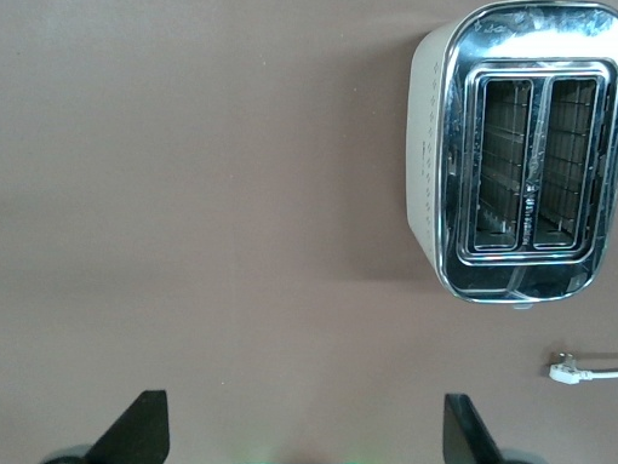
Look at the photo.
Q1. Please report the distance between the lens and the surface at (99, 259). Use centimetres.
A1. 60.2 cm

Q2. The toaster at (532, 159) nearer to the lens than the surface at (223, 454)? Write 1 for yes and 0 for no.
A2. 1

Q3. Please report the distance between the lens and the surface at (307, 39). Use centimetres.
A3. 51.3 cm

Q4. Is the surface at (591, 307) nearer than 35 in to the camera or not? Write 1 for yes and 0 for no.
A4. 1

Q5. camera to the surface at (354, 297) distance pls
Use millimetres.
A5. 607 mm

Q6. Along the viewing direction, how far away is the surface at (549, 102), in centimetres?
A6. 36.2 cm

